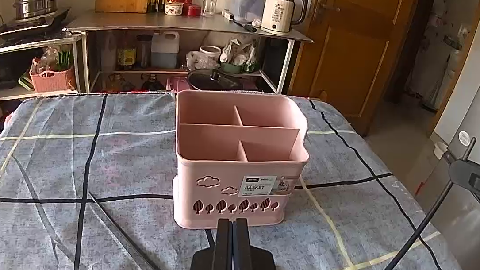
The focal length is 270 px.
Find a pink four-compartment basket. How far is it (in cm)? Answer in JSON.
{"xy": [202, 201], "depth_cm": 31.2}
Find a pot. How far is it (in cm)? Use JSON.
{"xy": [38, 4], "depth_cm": 90.1}
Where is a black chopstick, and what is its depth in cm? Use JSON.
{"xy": [131, 238], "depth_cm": 30.0}
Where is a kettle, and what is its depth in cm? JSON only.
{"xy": [282, 13], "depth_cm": 116.5}
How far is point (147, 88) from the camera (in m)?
1.598
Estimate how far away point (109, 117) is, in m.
0.486
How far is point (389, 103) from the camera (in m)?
2.890
